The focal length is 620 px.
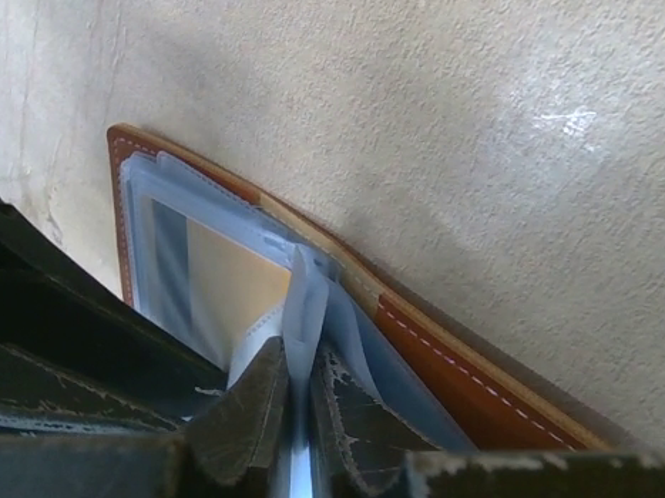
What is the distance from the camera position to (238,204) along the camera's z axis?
0.148 m

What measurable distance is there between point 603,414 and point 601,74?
0.188 feet

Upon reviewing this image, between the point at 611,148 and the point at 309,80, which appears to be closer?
the point at 611,148

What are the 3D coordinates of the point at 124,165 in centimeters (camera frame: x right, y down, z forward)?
(-5.8, -2.3, 17.1)

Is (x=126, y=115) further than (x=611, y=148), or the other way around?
(x=126, y=115)

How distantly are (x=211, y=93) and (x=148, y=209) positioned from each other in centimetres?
4.0

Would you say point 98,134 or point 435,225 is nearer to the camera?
point 435,225

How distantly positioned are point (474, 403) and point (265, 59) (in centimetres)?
8.3

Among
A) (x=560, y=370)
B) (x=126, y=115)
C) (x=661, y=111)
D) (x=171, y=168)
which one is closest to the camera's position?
(x=661, y=111)

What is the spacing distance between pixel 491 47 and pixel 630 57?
0.068ft

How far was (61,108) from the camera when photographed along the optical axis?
20.9cm

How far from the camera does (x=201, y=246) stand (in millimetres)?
161

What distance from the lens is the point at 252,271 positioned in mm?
149

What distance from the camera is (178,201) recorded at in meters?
0.158

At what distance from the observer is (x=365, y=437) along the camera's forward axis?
0.083m

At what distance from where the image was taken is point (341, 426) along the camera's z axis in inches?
3.46

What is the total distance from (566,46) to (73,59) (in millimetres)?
156

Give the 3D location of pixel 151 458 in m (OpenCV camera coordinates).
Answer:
(-0.010, 0.012, 0.034)

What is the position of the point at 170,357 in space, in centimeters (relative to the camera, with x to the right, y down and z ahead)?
(-4.2, 2.8, 15.6)

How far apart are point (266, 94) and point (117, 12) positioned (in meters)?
0.060

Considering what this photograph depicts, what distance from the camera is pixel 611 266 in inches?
3.83

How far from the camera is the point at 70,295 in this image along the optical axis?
0.135m

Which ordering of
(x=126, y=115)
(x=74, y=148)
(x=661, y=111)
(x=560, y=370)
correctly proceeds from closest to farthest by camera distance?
(x=661, y=111)
(x=560, y=370)
(x=126, y=115)
(x=74, y=148)
